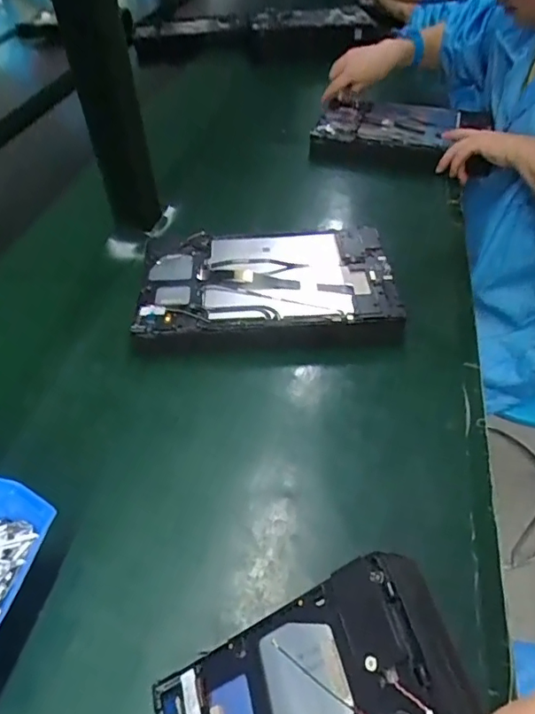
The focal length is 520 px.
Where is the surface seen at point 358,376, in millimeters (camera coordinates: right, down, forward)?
(77, 17, 445)

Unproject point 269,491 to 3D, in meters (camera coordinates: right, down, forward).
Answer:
(0.002, 0.095, 0.372)

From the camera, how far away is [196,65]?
3.679 ft

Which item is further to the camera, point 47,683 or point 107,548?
point 107,548

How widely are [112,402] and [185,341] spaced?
0.262ft

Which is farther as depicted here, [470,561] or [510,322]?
[510,322]

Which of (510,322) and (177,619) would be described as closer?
(177,619)

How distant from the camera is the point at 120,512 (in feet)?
1.206

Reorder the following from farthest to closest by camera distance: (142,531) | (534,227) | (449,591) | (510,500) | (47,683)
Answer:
(510,500), (534,227), (142,531), (449,591), (47,683)

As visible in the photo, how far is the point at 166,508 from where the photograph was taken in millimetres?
367

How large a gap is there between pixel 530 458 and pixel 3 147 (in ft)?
4.046

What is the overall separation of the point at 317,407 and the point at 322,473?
59 mm

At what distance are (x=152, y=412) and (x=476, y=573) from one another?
10.38 inches

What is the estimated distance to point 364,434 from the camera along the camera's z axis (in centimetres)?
40.6

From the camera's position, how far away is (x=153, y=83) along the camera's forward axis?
1.257 m

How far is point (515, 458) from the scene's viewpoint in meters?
1.239

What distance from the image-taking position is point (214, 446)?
15.85 inches

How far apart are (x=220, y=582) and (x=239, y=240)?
1.129ft

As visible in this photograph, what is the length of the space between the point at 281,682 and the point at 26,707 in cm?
15.7

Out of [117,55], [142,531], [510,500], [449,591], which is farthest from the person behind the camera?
[510,500]

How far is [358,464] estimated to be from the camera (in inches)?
15.26

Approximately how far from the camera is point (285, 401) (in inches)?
16.68

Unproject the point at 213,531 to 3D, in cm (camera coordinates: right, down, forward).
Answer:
(-3.7, 11.8, 35.3)
